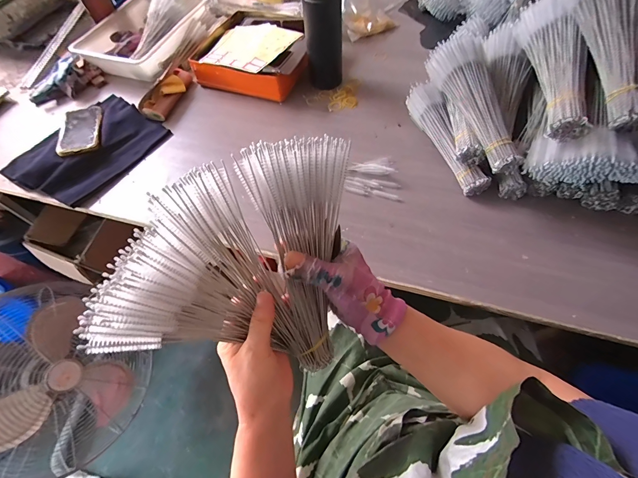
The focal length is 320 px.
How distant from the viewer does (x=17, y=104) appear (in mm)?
804

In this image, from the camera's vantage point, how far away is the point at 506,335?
1.841 feet

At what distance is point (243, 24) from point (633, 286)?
39.34 inches

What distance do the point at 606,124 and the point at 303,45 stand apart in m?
0.582

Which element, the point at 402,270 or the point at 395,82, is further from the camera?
the point at 395,82

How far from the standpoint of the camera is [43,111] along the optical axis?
0.788 m

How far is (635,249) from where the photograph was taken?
1.678 feet

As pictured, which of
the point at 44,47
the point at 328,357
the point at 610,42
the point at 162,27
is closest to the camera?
the point at 328,357

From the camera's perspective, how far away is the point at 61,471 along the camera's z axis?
85.7 cm

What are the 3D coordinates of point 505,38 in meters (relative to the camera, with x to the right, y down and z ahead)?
(0.329, -0.354, 0.560)

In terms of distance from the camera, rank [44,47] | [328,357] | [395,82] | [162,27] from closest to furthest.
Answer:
[328,357], [395,82], [162,27], [44,47]

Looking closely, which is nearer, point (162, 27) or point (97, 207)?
point (97, 207)

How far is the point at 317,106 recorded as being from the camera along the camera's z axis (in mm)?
732

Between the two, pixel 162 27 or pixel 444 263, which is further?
pixel 162 27

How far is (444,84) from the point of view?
57.2cm

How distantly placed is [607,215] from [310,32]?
665 mm

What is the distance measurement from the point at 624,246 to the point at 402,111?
466 mm

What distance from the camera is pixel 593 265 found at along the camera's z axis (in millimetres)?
508

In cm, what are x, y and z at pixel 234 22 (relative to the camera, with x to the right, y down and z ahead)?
(-22.8, -57.9, 85.1)

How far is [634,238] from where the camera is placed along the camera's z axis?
0.518 m

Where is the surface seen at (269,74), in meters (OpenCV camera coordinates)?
(-0.106, -0.354, 0.682)

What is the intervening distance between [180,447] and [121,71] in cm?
112.2

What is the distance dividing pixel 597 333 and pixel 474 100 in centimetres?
41.0
